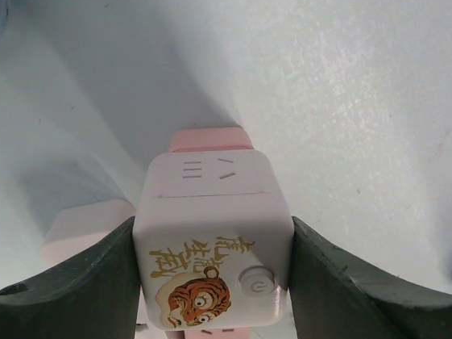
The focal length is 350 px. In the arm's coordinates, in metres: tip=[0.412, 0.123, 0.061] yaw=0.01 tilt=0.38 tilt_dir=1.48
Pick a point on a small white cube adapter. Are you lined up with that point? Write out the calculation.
Small white cube adapter: at (214, 227)
Spot straight below the gripper: (214, 224)
Error right in the picture ≈ -0.002 m
Error up in the picture ≈ 0.018 m
Picture right, in the arm's axes = (cos(yaw), sin(yaw)) = (cos(0.01), sin(0.01)) = (1.000, 0.010)
Picture up, in the arm's axes = (-sin(yaw), cos(yaw)) = (-0.010, 1.000)
Move = error right · picture right + error up · picture up = -0.002 · (1.000, 0.010) + 0.018 · (-0.010, 1.000) = (-0.002, 0.018) m
New position = tip + move = (0.412, 0.123) + (-0.002, 0.018) = (0.410, 0.141) m
Length of the move = √((-0.002)² + 0.018²) = 0.018 m
Lined up (within 0.02 m)? 0.018 < 0.02, so yes
